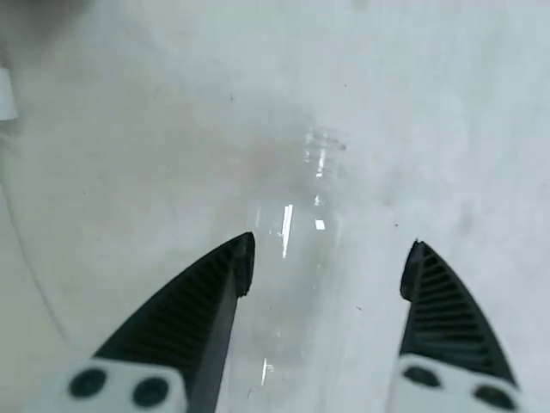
(1) What's the depth of the uncapped bottle at (296, 249) in this frame?
Solution: ~6.5 in
(2) Which one is more in the foreground, the point at (67, 329) or the point at (418, 145)?
Solution: the point at (418, 145)
(3) What is the range offset of the point at (255, 163) behind the point at (454, 362)?
Solution: ~2.8 in
(4) From the camera, how far is the point at (365, 231)?
Solution: ~6.3 in
(5) What's the depth of the point at (148, 262) in this frame?
Solution: ~6.7 in
(6) What's the camera depth reading for the point at (252, 19)?
Solution: ~5.4 in
(7) In the actual world, the uncapped bottle at (296, 249) is how far from the point at (365, 231)?
Solution: ~1.2 in
